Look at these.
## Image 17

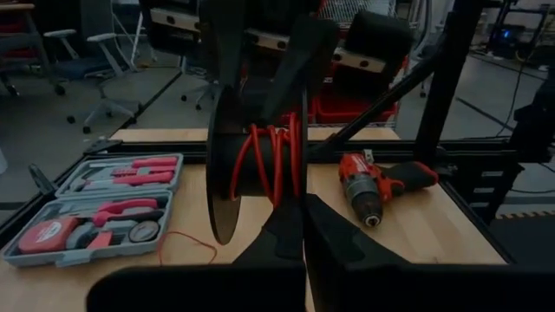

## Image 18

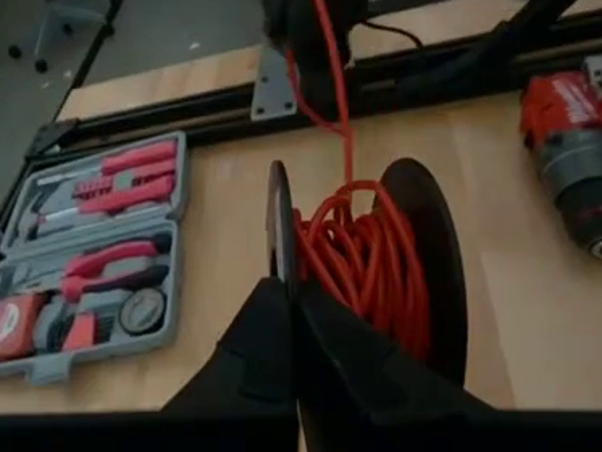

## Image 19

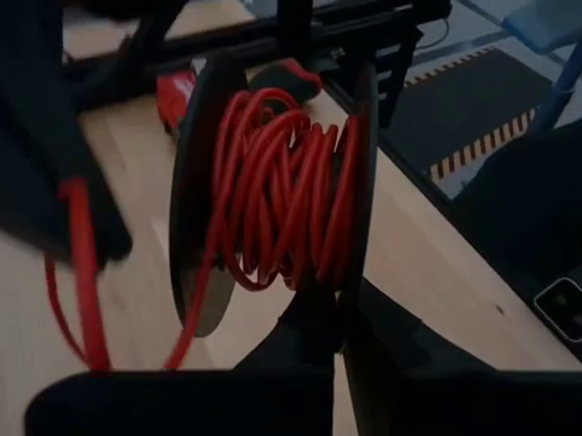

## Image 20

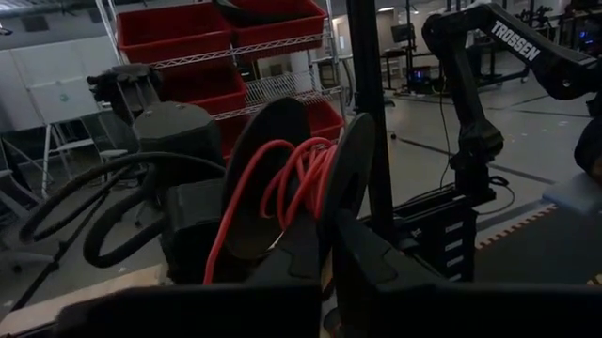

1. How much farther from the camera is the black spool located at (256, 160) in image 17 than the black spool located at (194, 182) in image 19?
0.025 meters
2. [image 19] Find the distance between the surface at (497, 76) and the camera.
roughly 1.917 meters
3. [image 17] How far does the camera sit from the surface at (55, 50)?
roughly 3.005 meters
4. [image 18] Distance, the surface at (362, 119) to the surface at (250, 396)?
roughly 0.488 meters
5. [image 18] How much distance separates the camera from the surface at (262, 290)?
roughly 0.098 meters
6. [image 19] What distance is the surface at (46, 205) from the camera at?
roughly 0.079 meters
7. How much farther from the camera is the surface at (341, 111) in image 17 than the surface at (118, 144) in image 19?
1.508 meters
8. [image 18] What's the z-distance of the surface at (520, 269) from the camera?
roughly 0.384 meters
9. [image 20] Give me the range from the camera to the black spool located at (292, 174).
roughly 0.122 meters
